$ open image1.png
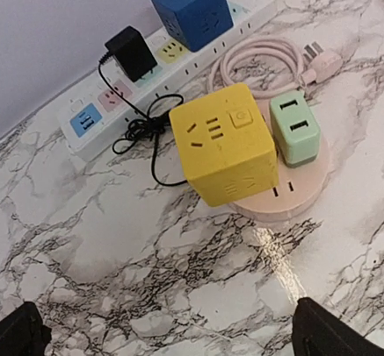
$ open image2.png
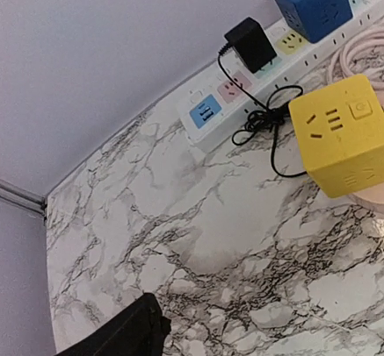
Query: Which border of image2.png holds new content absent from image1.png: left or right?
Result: left
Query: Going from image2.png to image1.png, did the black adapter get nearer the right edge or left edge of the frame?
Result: left edge
